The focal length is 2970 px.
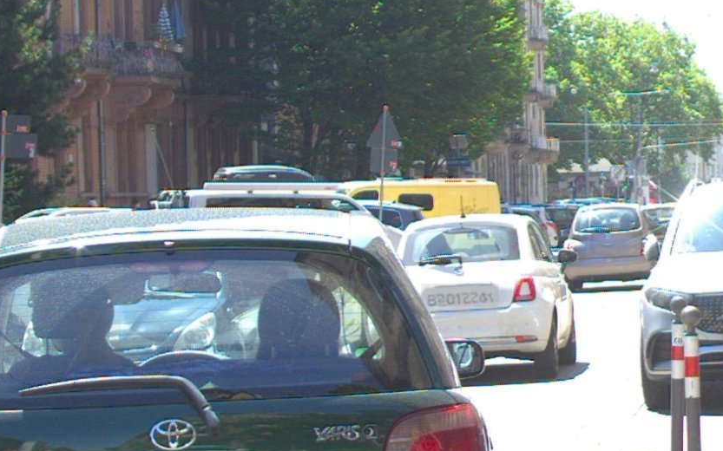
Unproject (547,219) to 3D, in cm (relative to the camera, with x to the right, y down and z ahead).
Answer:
(322, -10, 5138)

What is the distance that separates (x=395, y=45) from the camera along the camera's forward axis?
79680mm

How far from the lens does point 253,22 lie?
7973cm

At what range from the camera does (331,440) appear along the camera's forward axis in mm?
7025

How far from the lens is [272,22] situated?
79.7 m

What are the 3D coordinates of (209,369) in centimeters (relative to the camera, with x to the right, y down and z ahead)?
(-40, 38, 797)

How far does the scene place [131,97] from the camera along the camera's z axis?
77.6m

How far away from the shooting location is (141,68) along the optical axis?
254 feet

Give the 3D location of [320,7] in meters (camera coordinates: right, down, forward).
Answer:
(-1.08, -5.71, 78.57)

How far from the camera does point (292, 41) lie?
79.0m

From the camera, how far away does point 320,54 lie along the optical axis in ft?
258

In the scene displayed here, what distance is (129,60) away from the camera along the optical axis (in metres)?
75.3
